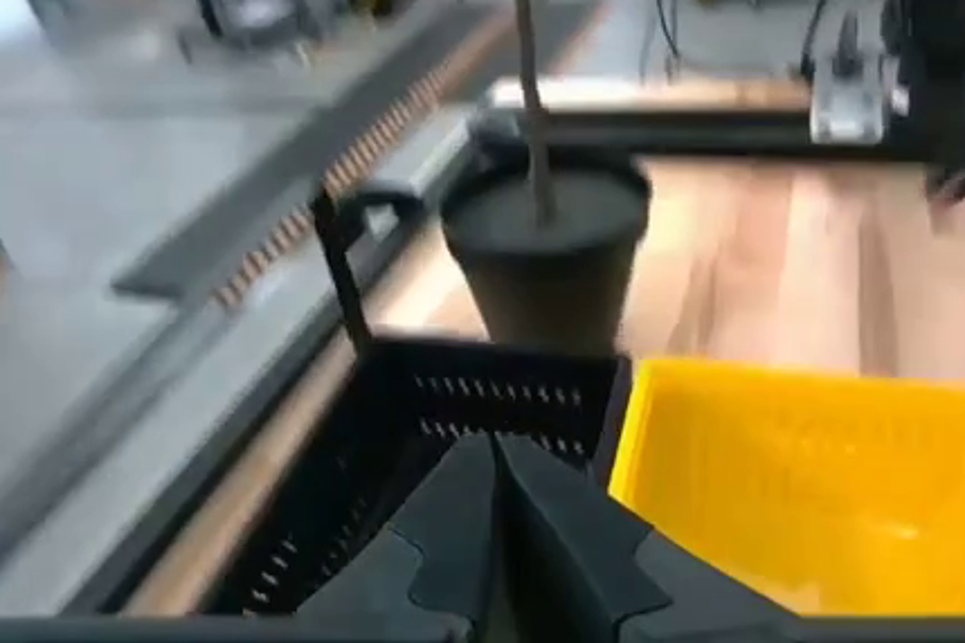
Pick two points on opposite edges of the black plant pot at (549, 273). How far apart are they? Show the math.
Physical size ≈ 10.0 cm
Opposite edges: (447, 240), (633, 258)
Size in pixels = √((633 - 447)² + (258 - 240)²) = 187 px
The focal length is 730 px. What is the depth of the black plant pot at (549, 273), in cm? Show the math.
Depth = focal length × physical size / size in pixels = 730 × 10.0 / 187 = 39.0 cm
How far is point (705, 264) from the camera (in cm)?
49.1
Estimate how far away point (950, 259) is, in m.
0.448
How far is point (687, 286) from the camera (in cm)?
47.7
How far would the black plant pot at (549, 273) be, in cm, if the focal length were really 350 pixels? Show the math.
Depth = focal length × physical size / size in pixels = 350 × 10.0 / 187 = 18.7 cm
